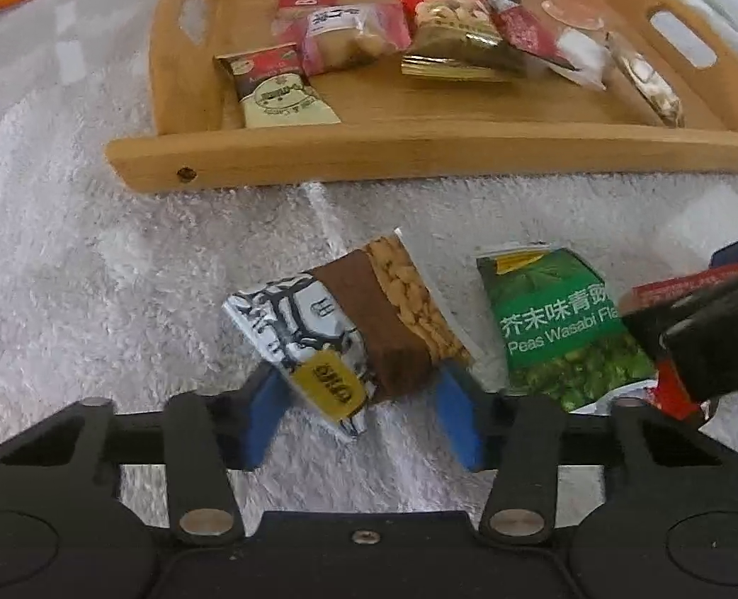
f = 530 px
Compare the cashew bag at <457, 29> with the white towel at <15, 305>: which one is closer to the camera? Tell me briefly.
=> The white towel, by the look of it.
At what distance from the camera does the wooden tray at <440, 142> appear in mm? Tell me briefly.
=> Somewhere near 202 mm.
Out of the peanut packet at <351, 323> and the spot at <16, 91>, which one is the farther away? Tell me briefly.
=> That's the spot at <16, 91>.
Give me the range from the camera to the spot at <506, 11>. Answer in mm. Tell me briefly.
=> Looks like 273 mm.
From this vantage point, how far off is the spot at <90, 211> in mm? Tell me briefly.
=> About 205 mm from the camera.
